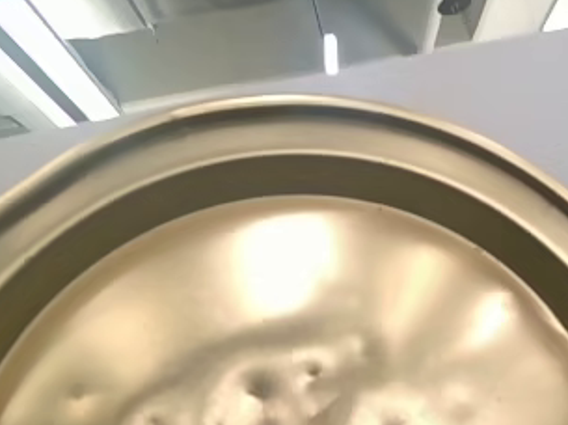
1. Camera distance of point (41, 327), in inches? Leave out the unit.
5.8
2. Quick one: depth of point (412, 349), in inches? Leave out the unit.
5.6
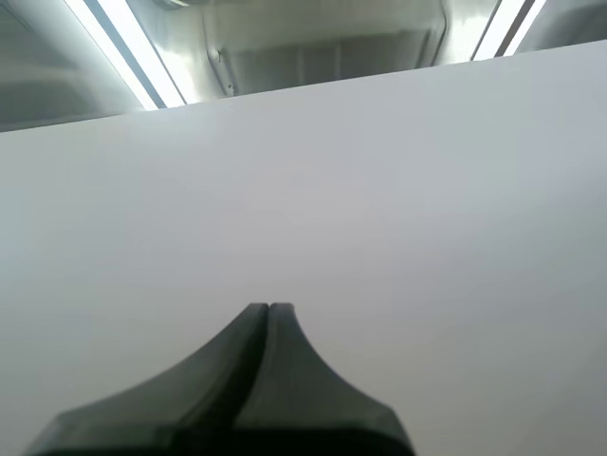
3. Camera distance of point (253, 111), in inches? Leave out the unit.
23.1
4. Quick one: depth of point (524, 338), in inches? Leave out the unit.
18.6
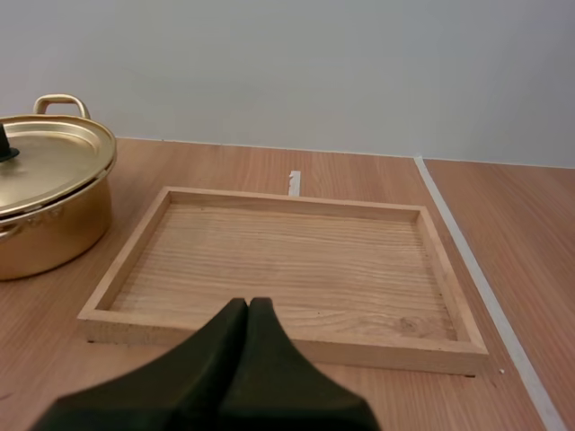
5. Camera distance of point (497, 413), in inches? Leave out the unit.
8.2
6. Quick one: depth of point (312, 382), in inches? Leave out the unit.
2.4
